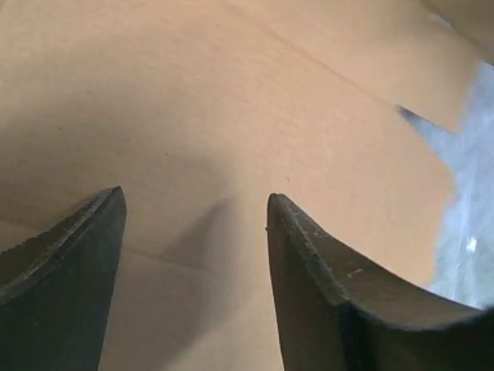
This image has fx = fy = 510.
Need to know: does aligning with the cardboard at [157, 25] require a leftward move of the jaws? True or false? -> true
how far do the fingers have to go forward to get to the cardboard at [157, 25]
I need it in inches. Digits only. -> 2.2
